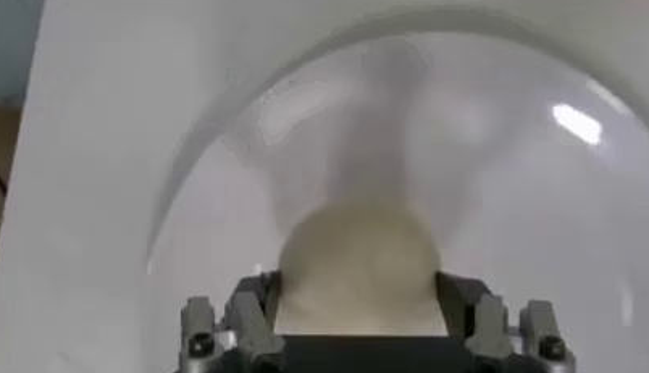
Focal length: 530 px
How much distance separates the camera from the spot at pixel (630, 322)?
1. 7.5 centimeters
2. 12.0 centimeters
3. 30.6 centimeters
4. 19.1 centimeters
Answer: 3. 30.6 centimeters
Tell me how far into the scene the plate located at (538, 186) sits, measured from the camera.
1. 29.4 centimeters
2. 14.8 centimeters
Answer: 1. 29.4 centimeters
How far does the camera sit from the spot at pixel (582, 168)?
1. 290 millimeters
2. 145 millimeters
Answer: 1. 290 millimeters
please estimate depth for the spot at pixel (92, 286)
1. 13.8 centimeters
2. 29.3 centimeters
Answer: 2. 29.3 centimeters
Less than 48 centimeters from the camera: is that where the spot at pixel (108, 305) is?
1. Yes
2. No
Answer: 1. Yes
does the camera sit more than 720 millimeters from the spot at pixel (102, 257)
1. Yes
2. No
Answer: 2. No
